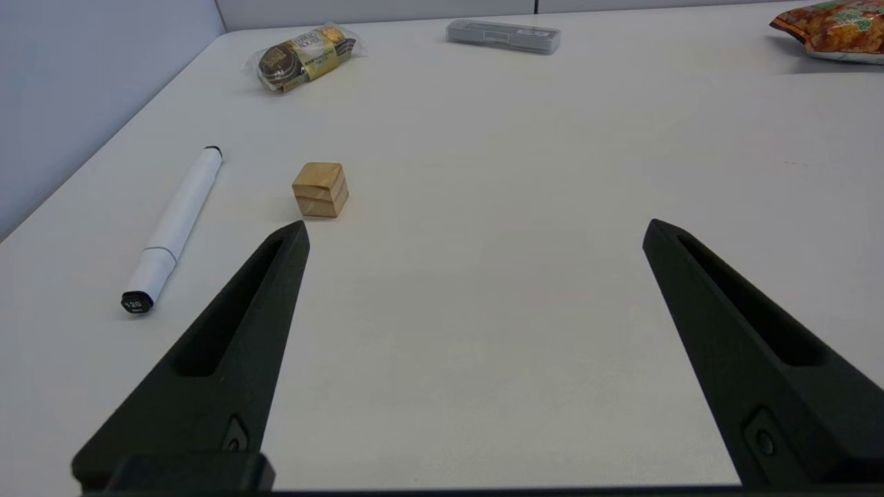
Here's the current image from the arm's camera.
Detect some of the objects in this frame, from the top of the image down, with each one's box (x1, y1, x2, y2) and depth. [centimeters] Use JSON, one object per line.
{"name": "clear plastic case", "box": [447, 19, 561, 55], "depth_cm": 45.8}
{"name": "wrapped snack bar", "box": [245, 23, 365, 93], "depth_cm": 41.9}
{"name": "white marker", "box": [122, 146, 222, 313], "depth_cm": 25.1}
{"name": "wooden cube", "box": [292, 162, 349, 217], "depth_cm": 27.2}

